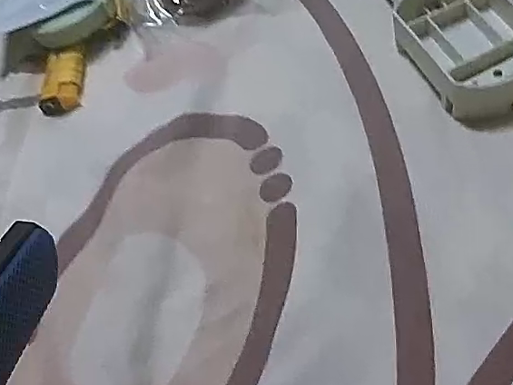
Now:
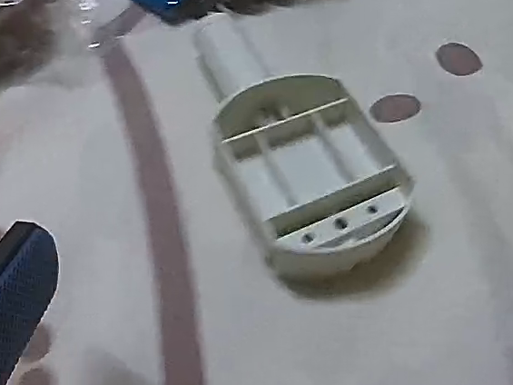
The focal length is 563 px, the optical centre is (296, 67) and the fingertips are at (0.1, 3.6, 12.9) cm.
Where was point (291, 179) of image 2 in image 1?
[457, 48]
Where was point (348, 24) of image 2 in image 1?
out of view
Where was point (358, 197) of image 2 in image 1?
[508, 53]
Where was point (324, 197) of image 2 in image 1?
[484, 54]
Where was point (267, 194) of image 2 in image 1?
[442, 58]
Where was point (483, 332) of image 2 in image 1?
out of view
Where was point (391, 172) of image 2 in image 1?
out of view
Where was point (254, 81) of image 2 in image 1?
out of view
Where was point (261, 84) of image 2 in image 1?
out of view
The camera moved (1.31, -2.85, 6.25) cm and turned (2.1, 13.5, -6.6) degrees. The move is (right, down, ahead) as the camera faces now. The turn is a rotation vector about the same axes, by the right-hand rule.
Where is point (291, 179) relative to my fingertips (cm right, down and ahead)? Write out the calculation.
Match in image 1: (457, 48)
Lens distortion: small
With the camera's turn undone = (457, 48) rotated by (-2.1, -13.5, 6.6) degrees = (320, 79)
Parallax in y = 79 − 179 = -100 px
Pixels from centre = 79 − 67 = 12 px
Depth = (focal length × move down − pixels from centre × move ahead) ÷ parallax = (563 × (-2.85) − 12 × 6.25) ÷ (-100) = (-1604.55 − 75) ÷ (-100) = -1679.55 ÷ (-100) = 16.8 cm
Right of the camera = (x − centre x) × depth ÷ focal length = (291 − 296) × 16.8 ÷ 563 = -0.1 cm
Down from the camera = (y − centre y) × depth ÷ focal length = (179 − 67) × 16.8 ÷ 563 = 3.3 cm
Offset = (right, down, depth) − fingertips = (-0.1, 3.3, 16.8) − (0.1, 3.6, 12.9) = (-0.2, -0.3, 3.9) cm
Between the fingers? no
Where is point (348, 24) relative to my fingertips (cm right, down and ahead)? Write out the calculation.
Match in image 1: out of view, so can't triangulate
Depth by eye ≈ 24.3 cm
Right of the camera = (x − centre x) × depth ÷ focal length = (348 − 296) × 24.3 ÷ 563 = 2.2 cm
Down from the camera = (y − centre y) × depth ÷ focal length = (24 − 67) × 24.3 ÷ 563 = -1.9 cm
Offset = (right, down, depth) − fingertips = (2.2, -1.9, 24.3) − (0.1, 3.6, 12.9) = (2.1, -5.5, 11.4) cm
Between the fingers? no
